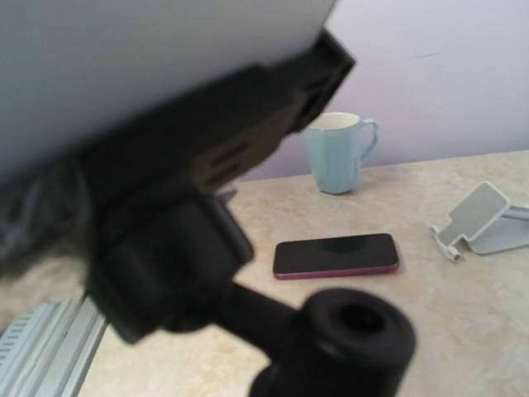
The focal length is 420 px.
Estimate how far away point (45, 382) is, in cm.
37.4
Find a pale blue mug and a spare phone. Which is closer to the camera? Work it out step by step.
Pale blue mug: pixel (339, 153), depth ≈ 60.1 cm
Spare phone: pixel (336, 255), depth ≈ 49.2 cm
Depths: 49.2 < 60.1
Answer: spare phone
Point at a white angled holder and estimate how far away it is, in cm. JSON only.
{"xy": [483, 219], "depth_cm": 44.9}
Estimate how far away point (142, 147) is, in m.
0.065
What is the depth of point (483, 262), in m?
0.449
